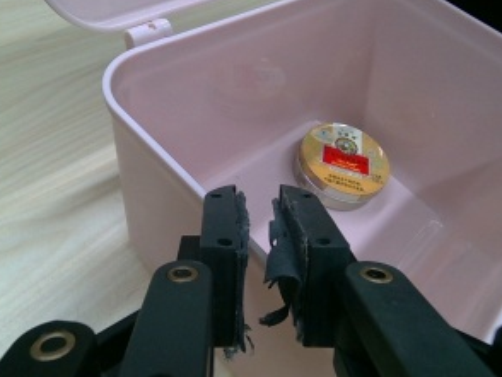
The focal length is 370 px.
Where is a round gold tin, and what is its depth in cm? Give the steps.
Pixel: (340, 161)
Edges: (306, 136), (374, 193)
Size in pixels = sqrt((374 - 306)**2 + (193 - 136)**2) = 89 px
Actual size ~ 6.6 cm
Depth = focal length * actual size / size in pixels = 370 * 6.6 / 89 = 27.4 cm
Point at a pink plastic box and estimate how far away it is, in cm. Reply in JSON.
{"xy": [385, 63], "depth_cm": 26.5}
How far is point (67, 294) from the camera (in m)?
0.214
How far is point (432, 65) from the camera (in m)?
0.243
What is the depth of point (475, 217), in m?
0.266
